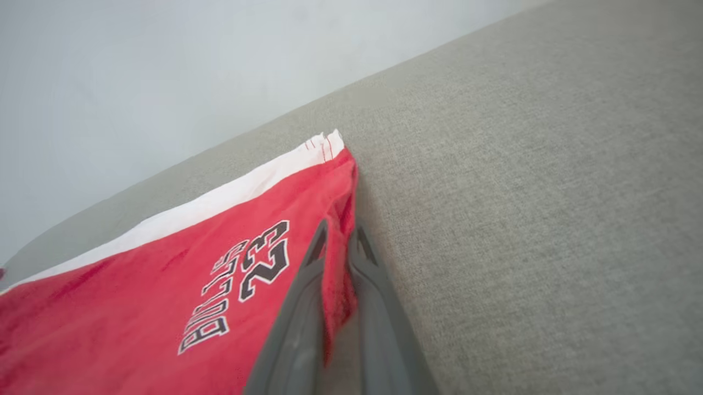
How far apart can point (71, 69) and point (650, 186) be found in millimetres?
710

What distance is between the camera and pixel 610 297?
9.3 cm

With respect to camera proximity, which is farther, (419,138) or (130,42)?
(130,42)

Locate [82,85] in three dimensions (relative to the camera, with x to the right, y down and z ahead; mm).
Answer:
(-466, -226, 431)

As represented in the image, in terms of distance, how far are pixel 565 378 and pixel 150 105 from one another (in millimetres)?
630

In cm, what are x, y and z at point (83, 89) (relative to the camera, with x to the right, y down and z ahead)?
(-46.6, -22.1, 43.5)

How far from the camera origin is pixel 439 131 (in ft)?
0.60

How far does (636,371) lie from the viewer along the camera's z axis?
0.08m

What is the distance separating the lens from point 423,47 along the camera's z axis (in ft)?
1.47

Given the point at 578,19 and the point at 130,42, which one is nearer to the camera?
the point at 578,19

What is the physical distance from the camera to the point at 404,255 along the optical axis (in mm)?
133

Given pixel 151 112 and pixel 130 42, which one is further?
pixel 151 112

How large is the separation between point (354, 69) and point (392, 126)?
31.3 centimetres

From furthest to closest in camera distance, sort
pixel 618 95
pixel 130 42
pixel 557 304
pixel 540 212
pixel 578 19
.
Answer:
pixel 130 42 > pixel 578 19 > pixel 618 95 > pixel 540 212 > pixel 557 304

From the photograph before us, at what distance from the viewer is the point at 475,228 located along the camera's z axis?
129 mm

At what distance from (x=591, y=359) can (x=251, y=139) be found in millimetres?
335

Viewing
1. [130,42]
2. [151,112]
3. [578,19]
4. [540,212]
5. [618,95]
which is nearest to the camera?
[540,212]

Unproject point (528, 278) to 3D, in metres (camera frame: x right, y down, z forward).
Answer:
(0.072, 0.025, 0.107)

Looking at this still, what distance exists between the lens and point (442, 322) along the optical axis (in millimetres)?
109

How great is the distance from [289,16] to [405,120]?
0.33 meters

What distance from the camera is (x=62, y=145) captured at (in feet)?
1.61

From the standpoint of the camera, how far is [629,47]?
173 mm

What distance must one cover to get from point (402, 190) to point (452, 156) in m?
0.04
